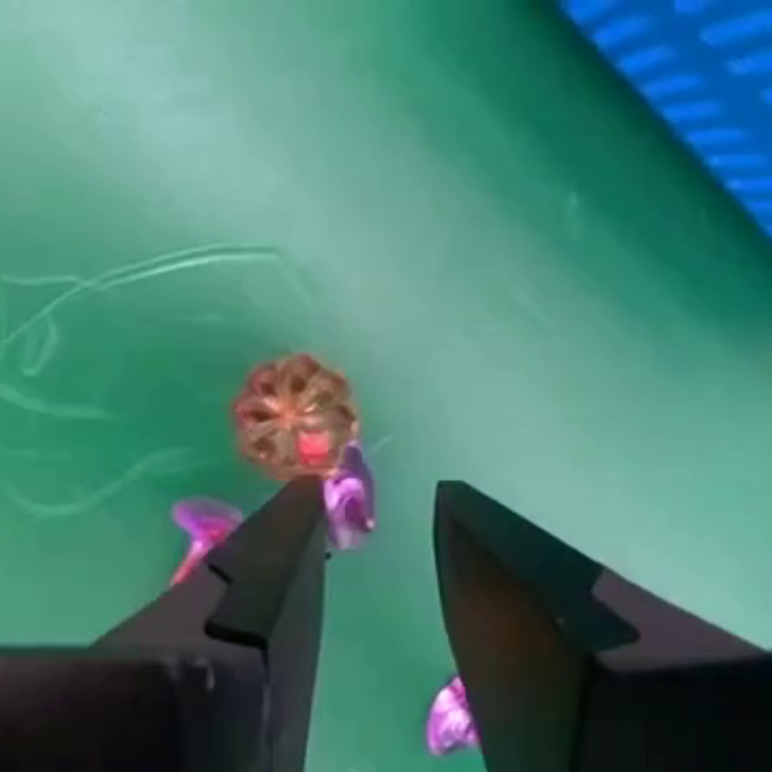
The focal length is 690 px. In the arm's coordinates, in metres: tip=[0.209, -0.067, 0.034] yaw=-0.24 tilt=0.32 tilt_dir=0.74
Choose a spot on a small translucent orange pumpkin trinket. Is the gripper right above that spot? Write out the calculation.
Small translucent orange pumpkin trinket: at (279, 451)
Spot straight below the gripper: (349, 469)
Gap right in the picture ≈ -0.013 m
Gap up in the picture ≈ 0.004 m
Picture right, in the arm's axes = (cos(yaw), sin(yaw)) = (cos(-0.24), sin(-0.24)) = (0.971, -0.238)
Picture up, in the arm's axes = (-sin(yaw), cos(yaw)) = (0.238, 0.971)
Move = gap right × picture right + gap up × picture up = -0.013 × (0.971, -0.238) + 0.004 × (0.238, 0.971) = (-0.012, 0.007) m
New position = tip + move = (0.209, -0.067) + (-0.012, 0.007) = (0.197, -0.060) m
Length of the move = √((-0.012)² + 0.007²) = 0.014 m
Lined up (within 0.02 m)? 0.014 < 0.02, so yes
